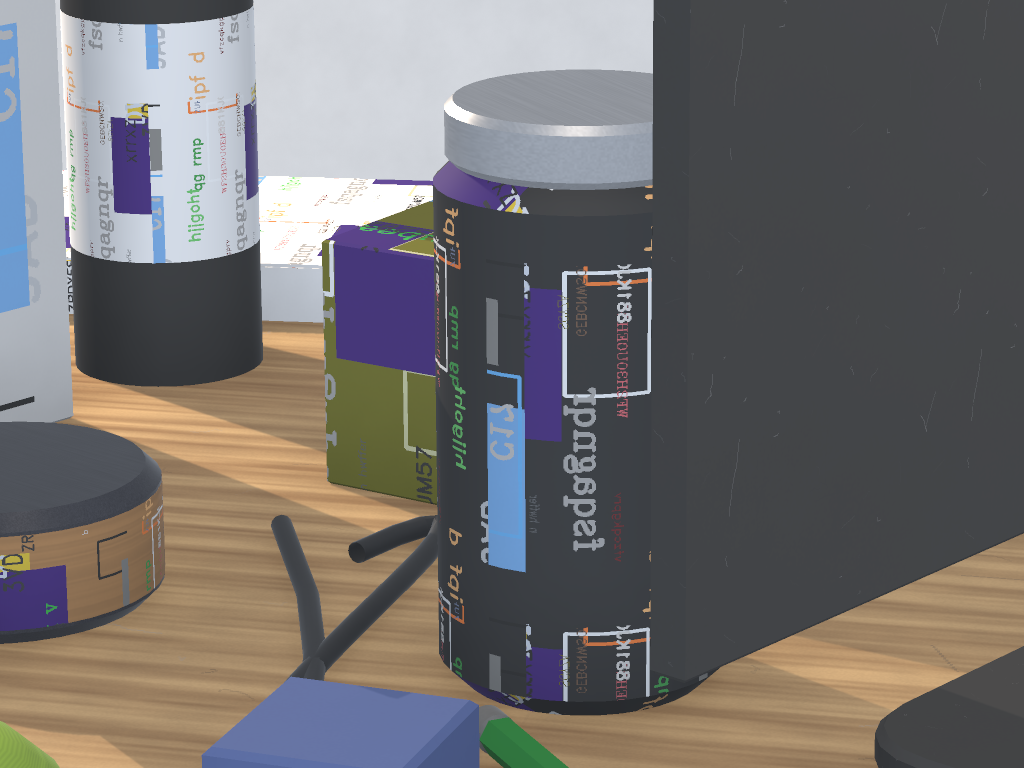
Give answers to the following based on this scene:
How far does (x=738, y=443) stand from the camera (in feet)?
2.08

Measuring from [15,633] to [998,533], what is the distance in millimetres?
307

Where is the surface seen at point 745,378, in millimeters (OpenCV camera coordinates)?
(41, -1, 631)

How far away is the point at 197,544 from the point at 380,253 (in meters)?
0.10

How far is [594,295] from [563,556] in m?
0.06

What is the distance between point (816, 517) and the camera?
656 millimetres

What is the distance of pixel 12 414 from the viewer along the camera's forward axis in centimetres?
108.2

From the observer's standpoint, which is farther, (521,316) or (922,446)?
(521,316)

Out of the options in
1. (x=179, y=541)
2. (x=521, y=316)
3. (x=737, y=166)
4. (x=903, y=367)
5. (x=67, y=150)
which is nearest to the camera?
(x=737, y=166)

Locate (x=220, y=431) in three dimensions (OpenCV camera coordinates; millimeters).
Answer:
(-88, 14, 1087)

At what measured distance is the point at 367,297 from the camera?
1014 millimetres

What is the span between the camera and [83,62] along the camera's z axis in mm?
1110

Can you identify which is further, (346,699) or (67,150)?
(67,150)

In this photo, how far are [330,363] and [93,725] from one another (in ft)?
0.62

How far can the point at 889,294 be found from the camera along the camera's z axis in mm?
659

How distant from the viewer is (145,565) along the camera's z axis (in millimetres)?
935

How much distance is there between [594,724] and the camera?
864mm
